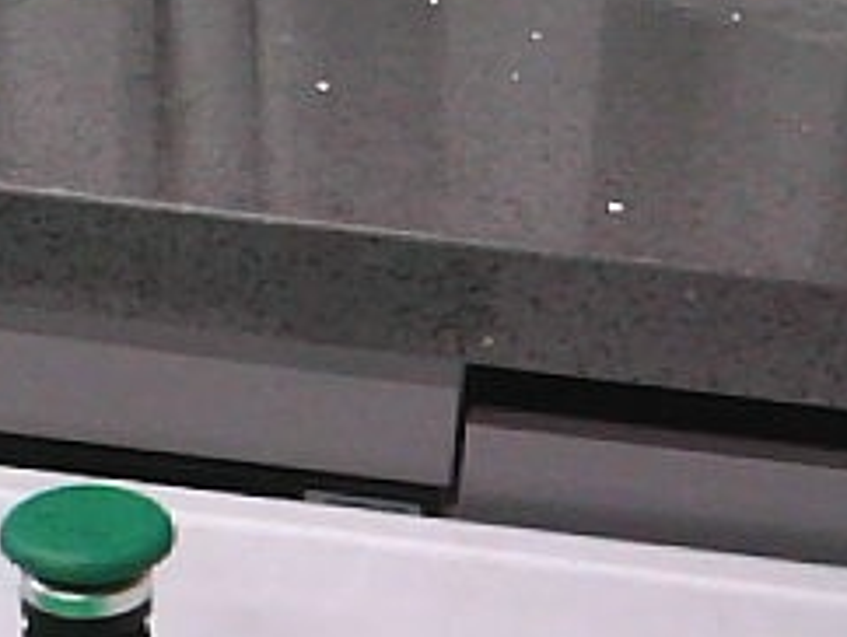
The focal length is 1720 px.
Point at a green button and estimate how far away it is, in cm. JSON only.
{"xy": [71, 537], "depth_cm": 37.8}
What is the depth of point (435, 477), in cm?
56.2
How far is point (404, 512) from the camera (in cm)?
56.9
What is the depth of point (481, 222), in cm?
52.7
